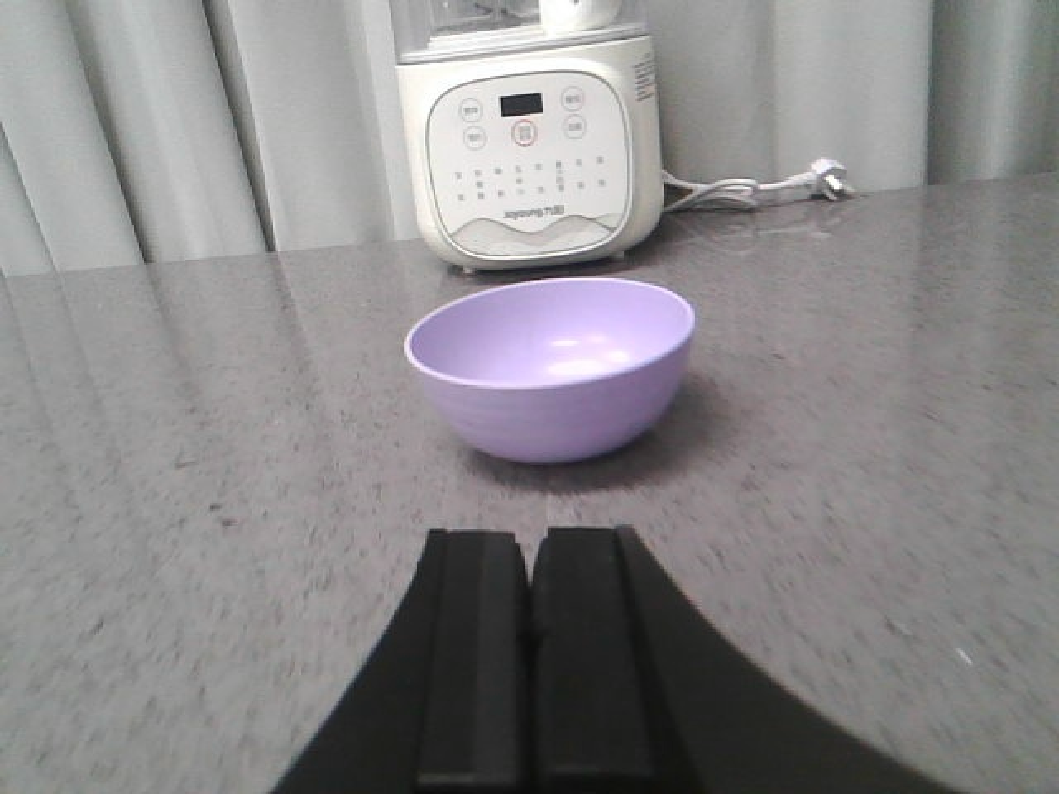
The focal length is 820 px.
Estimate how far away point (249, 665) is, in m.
0.281
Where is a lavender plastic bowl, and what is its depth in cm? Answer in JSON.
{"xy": [550, 346], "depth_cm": 43.3}
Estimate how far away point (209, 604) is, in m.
0.314
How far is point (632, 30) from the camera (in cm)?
59.7
